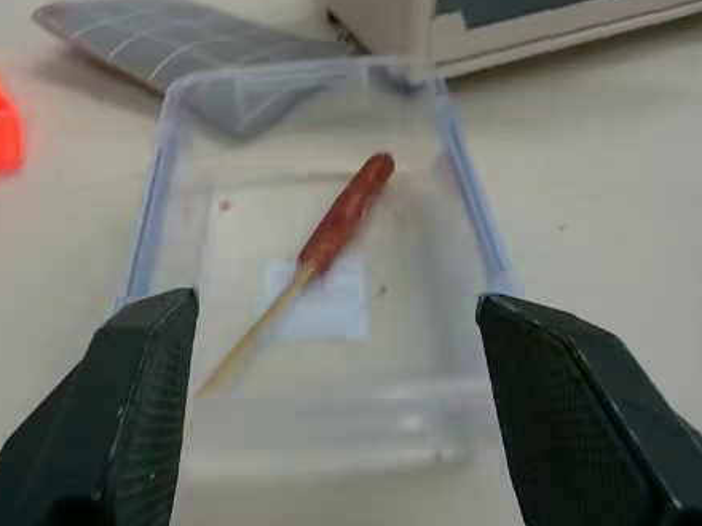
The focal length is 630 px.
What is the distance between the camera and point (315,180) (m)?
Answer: roughly 0.336 m
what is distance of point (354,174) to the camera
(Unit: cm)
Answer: roughly 33.3 cm
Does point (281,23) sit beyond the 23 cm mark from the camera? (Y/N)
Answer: Y
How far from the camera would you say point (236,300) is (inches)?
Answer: roughly 10.6 in
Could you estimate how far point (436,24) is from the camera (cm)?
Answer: roughly 35.2 cm
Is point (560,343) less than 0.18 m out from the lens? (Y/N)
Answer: Y
